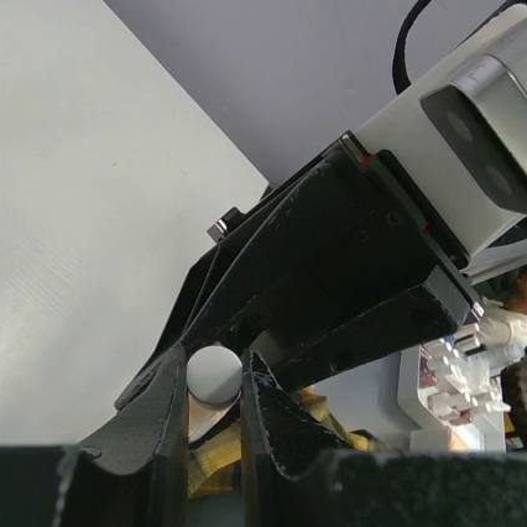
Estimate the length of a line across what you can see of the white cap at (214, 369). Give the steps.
Actual size ≈ 1.6 cm
Opposite edges: (214, 345), (214, 406)
Size in pixels = 406 - 345 = 61 px
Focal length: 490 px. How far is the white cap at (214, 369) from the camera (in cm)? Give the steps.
Distance from the camera = focal length · actual size / size in pixels = 490 · 1.6 / 61 = 12.9 cm
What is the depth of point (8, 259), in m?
0.430
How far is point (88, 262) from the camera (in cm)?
48.5
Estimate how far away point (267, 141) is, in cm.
75.1
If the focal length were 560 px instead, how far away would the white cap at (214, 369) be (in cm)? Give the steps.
Distance from the camera = focal length · actual size / size in pixels = 560 · 1.6 / 61 = 14.7 cm
